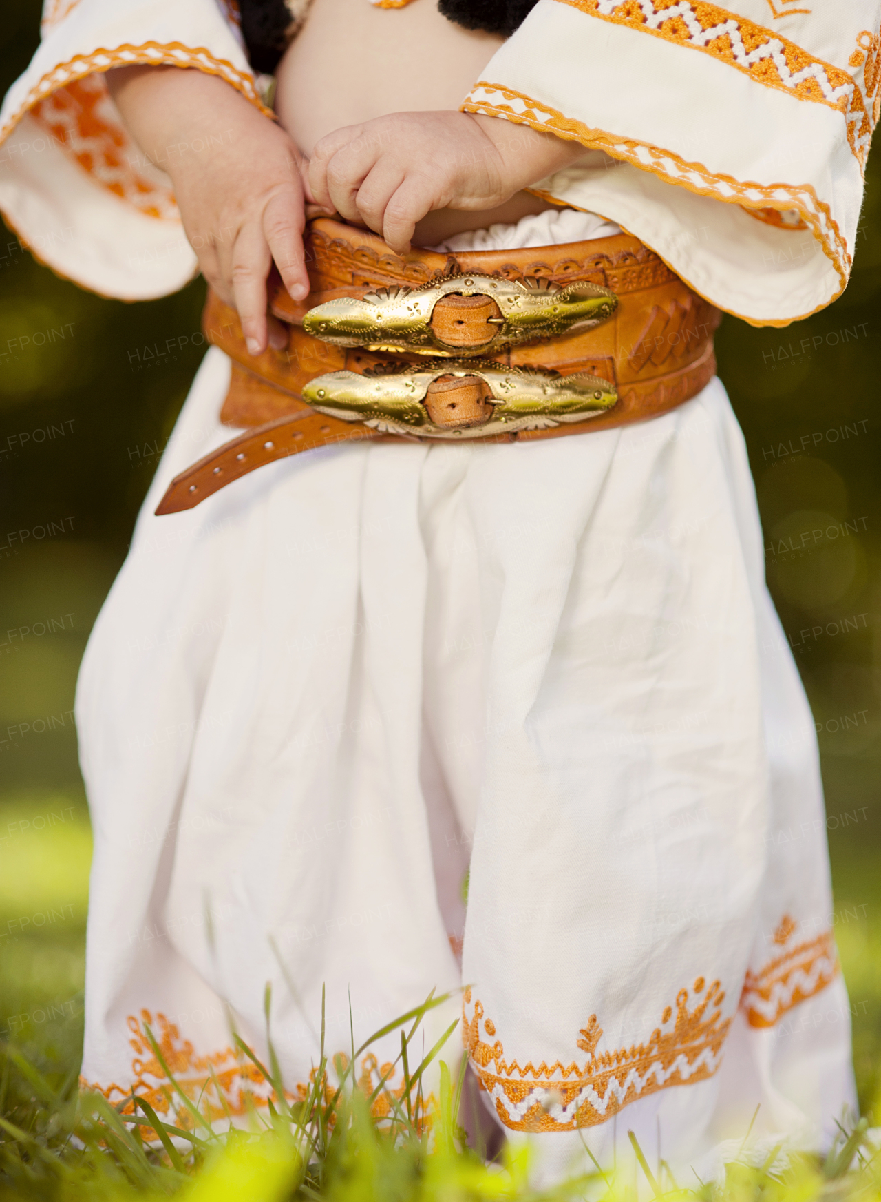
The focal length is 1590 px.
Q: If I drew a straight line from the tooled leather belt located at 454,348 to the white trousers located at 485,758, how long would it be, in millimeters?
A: Roughly 173 millimeters.
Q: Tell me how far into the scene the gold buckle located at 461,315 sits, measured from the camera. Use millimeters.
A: Roughly 654 millimeters.
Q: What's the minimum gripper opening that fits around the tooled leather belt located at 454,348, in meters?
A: Roughly 0.078 meters.
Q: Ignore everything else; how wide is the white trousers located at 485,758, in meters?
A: Roughly 0.367 meters.
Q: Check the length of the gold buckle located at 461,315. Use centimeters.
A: Roughly 13.0 centimeters.
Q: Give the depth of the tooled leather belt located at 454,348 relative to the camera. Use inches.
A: Roughly 25.9 inches.
